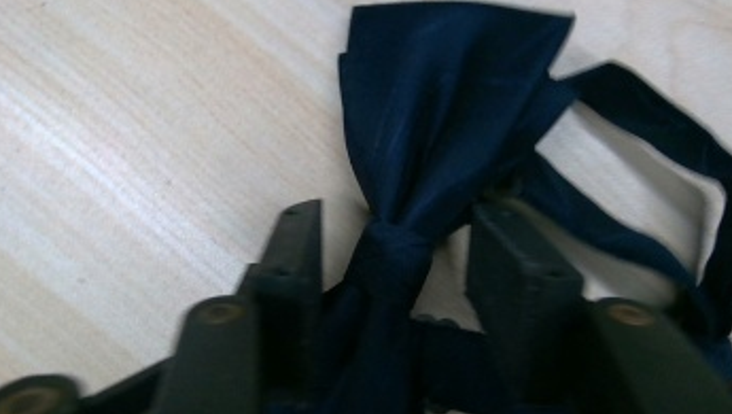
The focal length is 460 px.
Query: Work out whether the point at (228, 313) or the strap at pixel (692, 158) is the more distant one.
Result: The strap at pixel (692, 158).
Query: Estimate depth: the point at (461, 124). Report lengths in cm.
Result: Around 9.5cm.
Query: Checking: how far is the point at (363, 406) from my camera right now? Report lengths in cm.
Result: The depth is 9.4cm.
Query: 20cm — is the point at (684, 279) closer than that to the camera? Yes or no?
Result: yes
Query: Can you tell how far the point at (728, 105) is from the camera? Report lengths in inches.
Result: About 4.7in.
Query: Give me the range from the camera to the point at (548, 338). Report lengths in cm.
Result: Maybe 7.2cm.
